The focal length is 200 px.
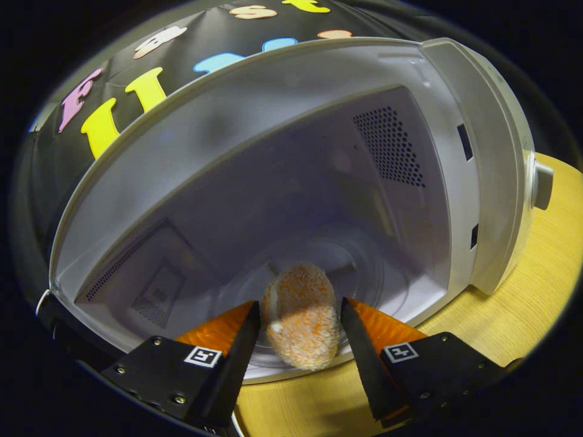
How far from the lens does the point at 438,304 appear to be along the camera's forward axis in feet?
0.39

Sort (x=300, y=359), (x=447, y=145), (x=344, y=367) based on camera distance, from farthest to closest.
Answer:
(x=344, y=367), (x=300, y=359), (x=447, y=145)

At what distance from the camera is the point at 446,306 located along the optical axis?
131 millimetres

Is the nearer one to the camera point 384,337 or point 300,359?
point 384,337

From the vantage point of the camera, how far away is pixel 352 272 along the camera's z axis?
7.62 inches

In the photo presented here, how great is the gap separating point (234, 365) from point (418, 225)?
0.498 feet

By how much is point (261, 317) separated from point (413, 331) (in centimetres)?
10.8

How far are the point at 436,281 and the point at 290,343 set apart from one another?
0.13 m

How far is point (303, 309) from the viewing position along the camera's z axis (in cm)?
11.7

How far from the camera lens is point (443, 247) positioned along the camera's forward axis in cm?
10.3

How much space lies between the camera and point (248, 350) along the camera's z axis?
8.9 cm

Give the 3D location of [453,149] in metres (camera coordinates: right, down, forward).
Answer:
(0.079, -0.039, 0.065)

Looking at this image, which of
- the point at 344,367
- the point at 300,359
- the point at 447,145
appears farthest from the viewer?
the point at 344,367

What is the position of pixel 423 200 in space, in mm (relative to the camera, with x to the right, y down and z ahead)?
(83, -13, 102)

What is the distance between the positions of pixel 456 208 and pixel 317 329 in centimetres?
12.2

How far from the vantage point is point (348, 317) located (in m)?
0.11

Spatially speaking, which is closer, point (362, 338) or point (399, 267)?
point (362, 338)

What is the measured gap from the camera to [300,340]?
4.08 inches

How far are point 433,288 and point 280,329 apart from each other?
0.429 feet

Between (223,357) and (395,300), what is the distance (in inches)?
5.75

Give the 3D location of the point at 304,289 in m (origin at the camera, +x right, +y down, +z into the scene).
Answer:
(0.009, 0.056, 0.127)

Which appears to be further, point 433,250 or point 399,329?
point 433,250

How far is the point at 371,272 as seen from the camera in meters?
0.18
